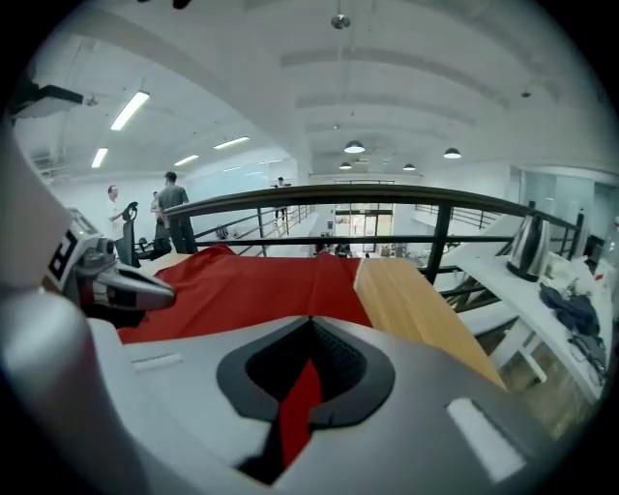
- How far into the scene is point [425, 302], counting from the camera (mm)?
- Around 268 millimeters.
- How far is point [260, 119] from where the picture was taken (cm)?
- Around 175.3 centimeters.
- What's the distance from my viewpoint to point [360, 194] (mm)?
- Estimated at 548 millimeters.
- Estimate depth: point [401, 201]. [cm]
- It's 53.8 centimeters away.
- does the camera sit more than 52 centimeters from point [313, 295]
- no
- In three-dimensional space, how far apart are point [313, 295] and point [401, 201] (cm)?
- It's about 51.9 centimeters.
